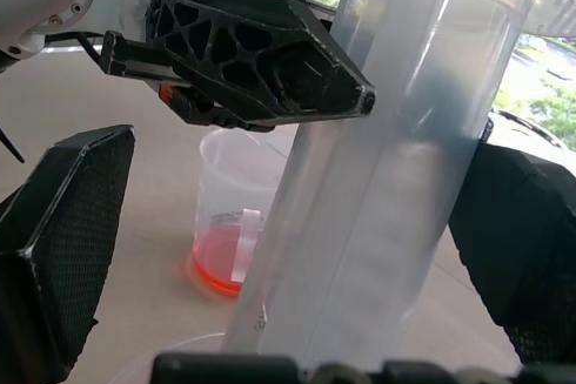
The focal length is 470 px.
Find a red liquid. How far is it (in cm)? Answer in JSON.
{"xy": [214, 250], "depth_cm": 29.1}
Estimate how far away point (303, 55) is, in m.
0.092
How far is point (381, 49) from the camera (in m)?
0.087
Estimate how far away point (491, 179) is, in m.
0.085
